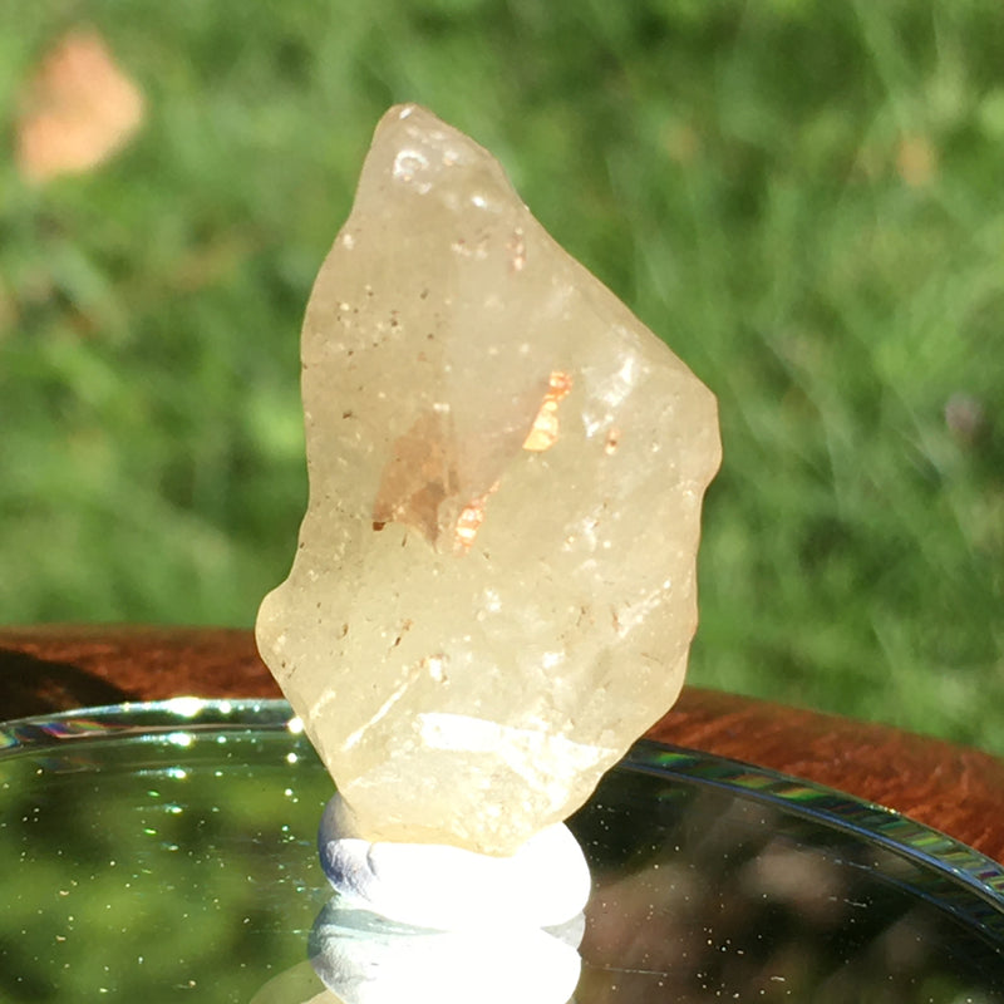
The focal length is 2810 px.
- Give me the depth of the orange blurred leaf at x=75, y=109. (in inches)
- Depth: 29.3 in.
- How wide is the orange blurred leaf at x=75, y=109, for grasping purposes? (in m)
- Close to 0.030 m.
